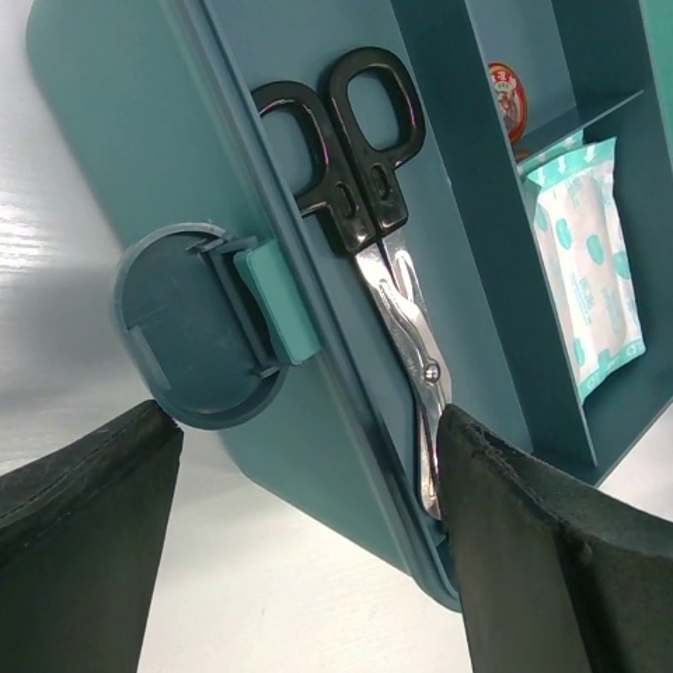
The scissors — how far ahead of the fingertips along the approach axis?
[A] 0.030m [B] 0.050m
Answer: [B] 0.050m
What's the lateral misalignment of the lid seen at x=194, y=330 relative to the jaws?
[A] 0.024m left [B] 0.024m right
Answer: [A] 0.024m left
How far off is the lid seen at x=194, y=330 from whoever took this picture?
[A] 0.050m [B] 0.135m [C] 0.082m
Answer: [B] 0.135m
